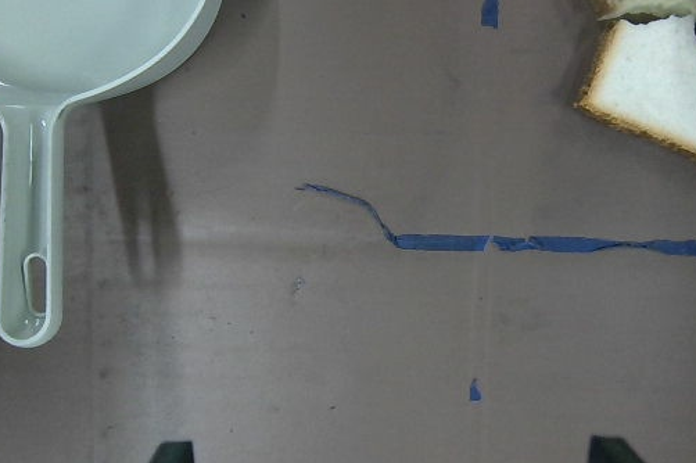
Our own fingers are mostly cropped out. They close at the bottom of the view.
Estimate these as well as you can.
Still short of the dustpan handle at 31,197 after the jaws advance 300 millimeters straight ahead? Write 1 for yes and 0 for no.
0

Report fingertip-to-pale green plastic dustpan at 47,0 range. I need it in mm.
370 millimeters

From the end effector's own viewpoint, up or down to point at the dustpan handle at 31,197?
Up

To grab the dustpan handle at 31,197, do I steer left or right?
Left

